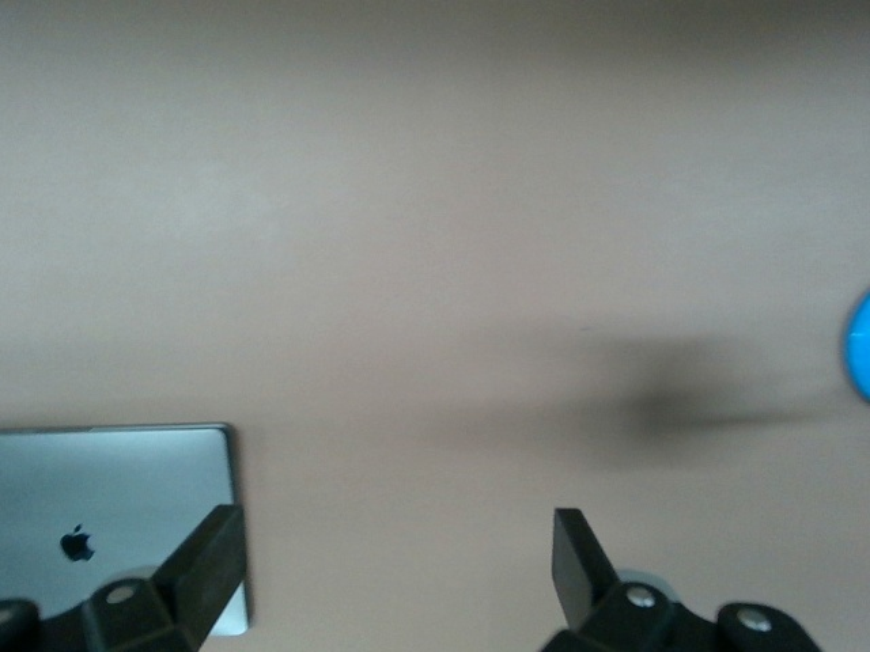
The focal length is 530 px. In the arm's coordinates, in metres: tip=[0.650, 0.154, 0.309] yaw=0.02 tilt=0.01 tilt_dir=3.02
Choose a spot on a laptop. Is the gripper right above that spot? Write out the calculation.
Laptop: pixel (114, 501)
Spot straight below the gripper: (427, 353)
Error right in the picture ≈ -0.294 m
Error up in the picture ≈ -0.133 m
Picture right, in the arm's axes = (cos(yaw), sin(yaw)) = (cos(0.02), sin(0.02)) = (1.000, 0.020)
Picture up, in the arm's axes = (-sin(yaw), cos(yaw)) = (-0.020, 1.000)
Move = error right × picture right + error up × picture up = -0.294 × (1.000, 0.020) + (-0.133) × (-0.020, 1.000) = (-0.291, -0.139) m
New position = tip + move = (0.650, 0.154) + (-0.291, -0.139) = (0.359, 0.015) m
Length of the move = √((-0.291)² + (-0.139)²) = 0.322 m
Lined up (within 0.02 m)? 0.322 ≥ 0.02, so no
